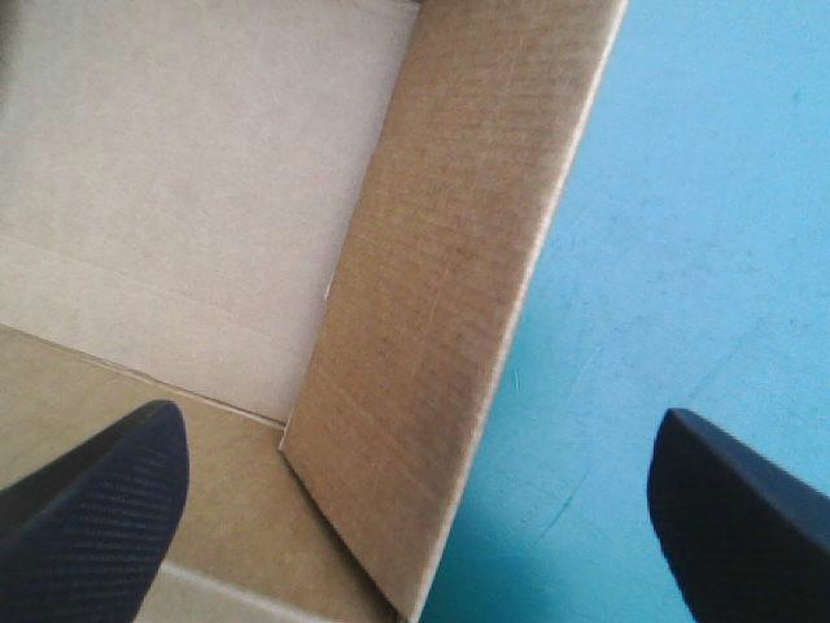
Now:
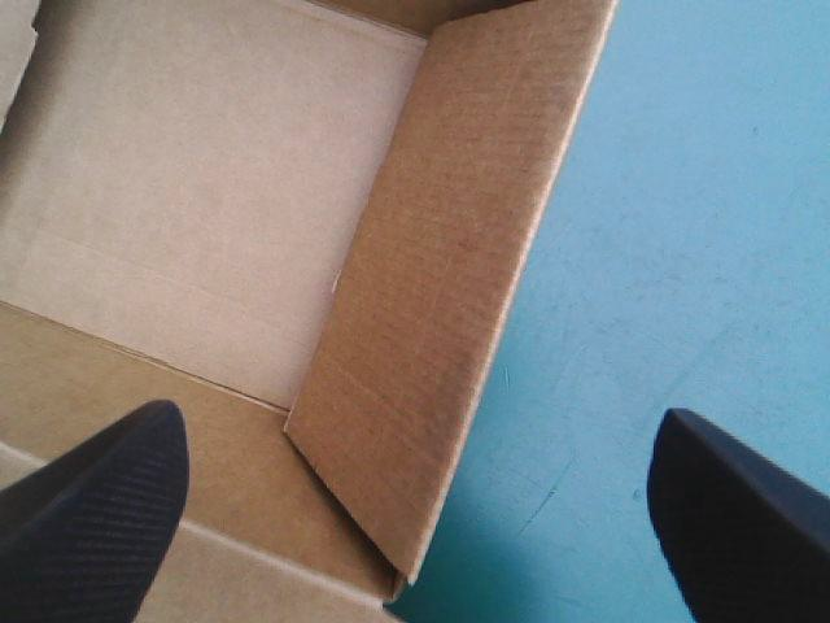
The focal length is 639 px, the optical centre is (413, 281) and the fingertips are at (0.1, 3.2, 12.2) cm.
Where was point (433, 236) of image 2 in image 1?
[429, 240]
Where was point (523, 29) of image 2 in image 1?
out of view
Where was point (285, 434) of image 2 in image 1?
[281, 452]
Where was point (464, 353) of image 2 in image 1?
[465, 377]
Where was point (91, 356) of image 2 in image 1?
[68, 372]
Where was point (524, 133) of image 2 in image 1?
[530, 118]
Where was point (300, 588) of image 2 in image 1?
out of view
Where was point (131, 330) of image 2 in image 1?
[110, 341]
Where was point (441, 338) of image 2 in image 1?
[439, 358]
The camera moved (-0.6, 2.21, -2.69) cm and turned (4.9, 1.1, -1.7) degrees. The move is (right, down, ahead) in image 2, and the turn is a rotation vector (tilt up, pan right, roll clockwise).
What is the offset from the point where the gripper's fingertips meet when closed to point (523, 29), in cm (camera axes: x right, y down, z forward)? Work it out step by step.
Match in image 1: out of view, so can't triangulate
Depth ≈ 21.9 cm
Right of the camera = (x - centre x) · depth / focal length = (523 - 413) · 21.9 / 639 = 3.8 cm
Down from the camera = (y - centre y) · depth / focal length = (29 - 281) · 21.9 / 639 = -8.6 cm
Offset = (right, down, depth) - fingertips = (3.8, -8.6, 21.9) - (0.1, 3.2, 12.2) = (3.7, -11.8, 9.7) cm
Would closing now pinch that exact spot? no
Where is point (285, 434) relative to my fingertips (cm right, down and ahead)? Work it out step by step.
Match in image 1: (281, 452)
Lens distortion: small
Corrected for the turn = (281, 452) rotated by (-4.9, -1.1, 1.7) degrees = (258, 509)
Disparity in y = 509 - 434 = 75 px
Pixels from centre = 509 - 281 = 228 px
Depth = (focal length · move down - pixels from centre · move ahead) / disparity = (639 · 2.21 - 228 · (-2.69)) / 75 = (1412.19 - (-613.32)) / 75 = 2025.51 / 75 = 27.0 cm
Right of the camera = (x - centre x) · depth / focal length = (285 - 413) · 27.0 / 639 = -5.4 cm
Down from the camera = (y - centre y) · depth / focal length = (434 - 281) · 27.0 / 639 = 6.5 cm
Offset = (right, down, depth) - fingertips = (-5.4, 6.5, 27.0) - (0.1, 3.2, 12.2) = (-5.5, 3.3, 14.8) cm
Would closing now pinch that exact spot? no
